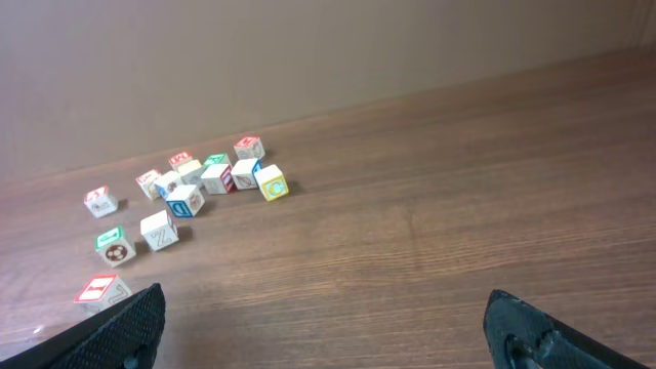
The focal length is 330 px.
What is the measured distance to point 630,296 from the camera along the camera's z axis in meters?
0.226

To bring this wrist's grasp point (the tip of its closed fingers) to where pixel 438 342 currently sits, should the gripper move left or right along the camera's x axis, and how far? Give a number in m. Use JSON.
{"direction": "right", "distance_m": 0.079}

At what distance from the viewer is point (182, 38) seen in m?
0.525

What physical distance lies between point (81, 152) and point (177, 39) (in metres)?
0.311

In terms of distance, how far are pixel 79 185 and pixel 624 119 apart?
2.707ft

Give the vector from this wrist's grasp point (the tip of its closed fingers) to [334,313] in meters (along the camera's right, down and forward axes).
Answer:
(0.008, 0.070, 0.173)

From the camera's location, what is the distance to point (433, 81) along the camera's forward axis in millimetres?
574

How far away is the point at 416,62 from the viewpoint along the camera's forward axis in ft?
1.820

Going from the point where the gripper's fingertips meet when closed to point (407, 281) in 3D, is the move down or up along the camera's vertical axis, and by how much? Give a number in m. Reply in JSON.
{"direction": "down", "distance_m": 0.047}

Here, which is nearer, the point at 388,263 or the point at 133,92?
the point at 388,263

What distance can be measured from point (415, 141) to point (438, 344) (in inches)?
11.14

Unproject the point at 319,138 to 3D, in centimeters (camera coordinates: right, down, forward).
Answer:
(-0.9, -7.0, 52.5)

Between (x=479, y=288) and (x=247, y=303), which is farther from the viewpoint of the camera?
(x=247, y=303)

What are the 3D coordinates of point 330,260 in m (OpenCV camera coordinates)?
(0.005, 0.073, 0.315)

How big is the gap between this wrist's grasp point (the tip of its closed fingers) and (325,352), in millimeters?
173

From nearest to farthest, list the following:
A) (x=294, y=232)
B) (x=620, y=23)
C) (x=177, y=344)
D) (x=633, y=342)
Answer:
(x=633, y=342) → (x=177, y=344) → (x=294, y=232) → (x=620, y=23)

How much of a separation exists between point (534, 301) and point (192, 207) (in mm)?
372

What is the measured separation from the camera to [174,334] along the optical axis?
0.285 m

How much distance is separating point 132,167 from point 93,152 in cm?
10.8

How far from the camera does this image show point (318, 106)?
0.596 m

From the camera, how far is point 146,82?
56.4 centimetres

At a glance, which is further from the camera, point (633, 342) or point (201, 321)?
point (201, 321)

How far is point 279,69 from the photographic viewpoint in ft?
1.825

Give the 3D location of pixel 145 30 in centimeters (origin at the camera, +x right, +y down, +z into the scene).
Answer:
(-28.2, -24.0, 51.6)

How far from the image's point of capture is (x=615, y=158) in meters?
0.341

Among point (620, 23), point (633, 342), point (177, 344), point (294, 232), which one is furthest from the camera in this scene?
point (620, 23)

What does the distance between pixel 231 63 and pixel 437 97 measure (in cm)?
34.7
